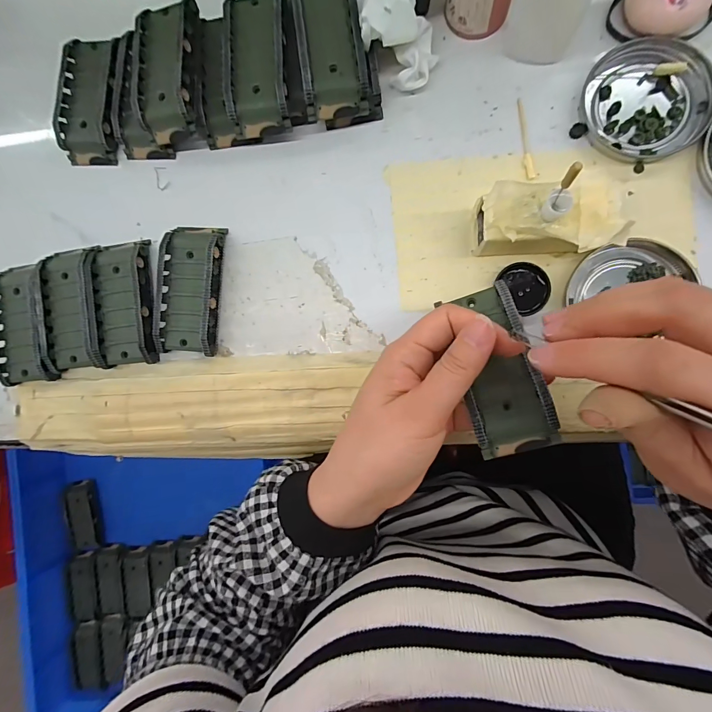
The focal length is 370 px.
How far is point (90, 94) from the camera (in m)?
0.288
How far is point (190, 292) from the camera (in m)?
0.270
